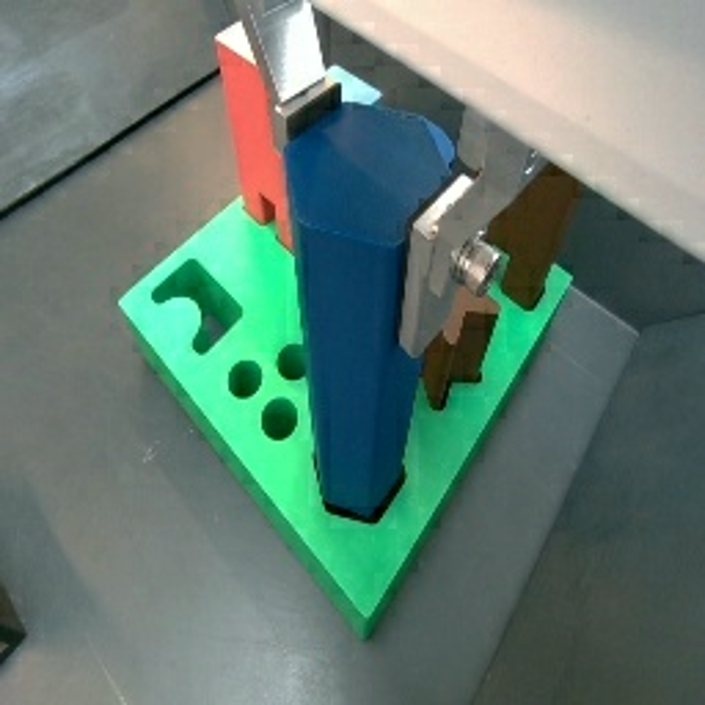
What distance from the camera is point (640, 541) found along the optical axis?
0.230 metres

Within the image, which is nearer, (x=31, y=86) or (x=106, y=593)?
(x=106, y=593)

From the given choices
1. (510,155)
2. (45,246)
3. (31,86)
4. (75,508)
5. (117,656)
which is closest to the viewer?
(510,155)

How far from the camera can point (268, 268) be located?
0.310m

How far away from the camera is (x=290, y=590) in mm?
262

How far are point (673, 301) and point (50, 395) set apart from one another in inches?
18.66

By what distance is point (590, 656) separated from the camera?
0.208 metres

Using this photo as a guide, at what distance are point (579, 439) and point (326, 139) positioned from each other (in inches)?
10.27

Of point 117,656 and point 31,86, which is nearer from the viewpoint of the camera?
point 117,656

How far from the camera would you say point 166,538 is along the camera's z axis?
276 mm

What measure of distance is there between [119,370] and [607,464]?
1.157ft

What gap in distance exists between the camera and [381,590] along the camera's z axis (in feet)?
0.703

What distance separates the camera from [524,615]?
24.4 cm

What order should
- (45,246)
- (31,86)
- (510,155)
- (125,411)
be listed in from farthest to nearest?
1. (31,86)
2. (45,246)
3. (125,411)
4. (510,155)

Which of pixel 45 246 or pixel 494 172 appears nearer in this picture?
pixel 494 172

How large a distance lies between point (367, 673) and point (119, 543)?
0.167m

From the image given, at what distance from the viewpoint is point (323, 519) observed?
0.230 metres

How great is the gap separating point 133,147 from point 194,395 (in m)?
0.297

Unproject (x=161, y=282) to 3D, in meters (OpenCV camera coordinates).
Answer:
(-0.131, -0.037, 0.305)

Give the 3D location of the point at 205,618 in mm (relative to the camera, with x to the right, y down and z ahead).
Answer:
(-83, 119, 255)

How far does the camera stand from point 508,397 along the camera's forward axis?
29.7 centimetres

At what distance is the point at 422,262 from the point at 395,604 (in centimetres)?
19.6

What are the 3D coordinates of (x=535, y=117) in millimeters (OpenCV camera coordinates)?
(33, -30, 73)
